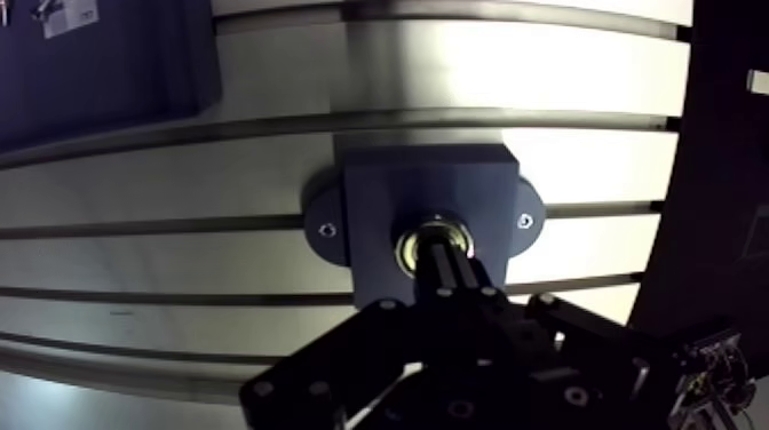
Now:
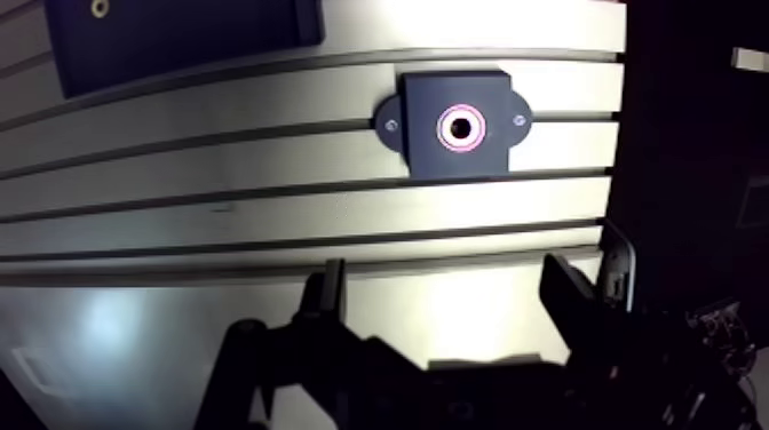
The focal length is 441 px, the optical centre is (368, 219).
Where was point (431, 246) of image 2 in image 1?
hidden
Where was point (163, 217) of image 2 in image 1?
[59, 311]
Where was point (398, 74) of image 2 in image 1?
[339, 152]
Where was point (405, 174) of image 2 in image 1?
[348, 290]
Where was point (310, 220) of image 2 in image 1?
[228, 335]
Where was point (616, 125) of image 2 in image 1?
[656, 218]
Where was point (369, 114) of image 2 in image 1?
[297, 209]
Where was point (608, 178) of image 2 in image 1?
[637, 285]
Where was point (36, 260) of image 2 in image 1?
out of view
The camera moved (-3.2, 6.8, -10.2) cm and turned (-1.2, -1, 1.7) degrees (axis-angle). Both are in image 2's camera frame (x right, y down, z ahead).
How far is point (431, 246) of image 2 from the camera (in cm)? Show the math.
In image 1: hidden, so can't triangulate
Estimated depth ≈ 37.6 cm
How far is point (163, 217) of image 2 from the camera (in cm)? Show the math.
In image 1: (59, 311)
Lens distortion: too large to triangulate
Estimated depth ≈ 35.9 cm
